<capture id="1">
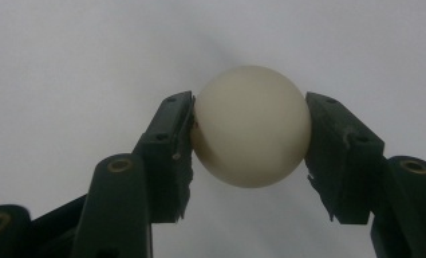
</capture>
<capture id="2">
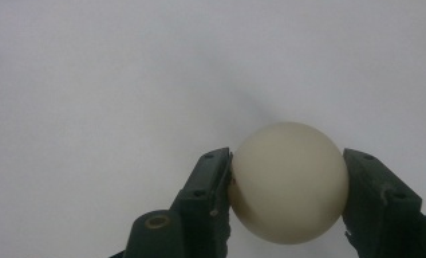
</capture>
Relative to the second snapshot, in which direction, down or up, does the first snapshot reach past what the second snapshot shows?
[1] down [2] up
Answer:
[1] down
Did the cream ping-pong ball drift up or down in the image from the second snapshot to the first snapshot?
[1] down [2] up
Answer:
[2] up
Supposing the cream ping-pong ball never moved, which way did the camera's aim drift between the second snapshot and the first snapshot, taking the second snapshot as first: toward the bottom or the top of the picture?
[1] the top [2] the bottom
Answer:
[2] the bottom
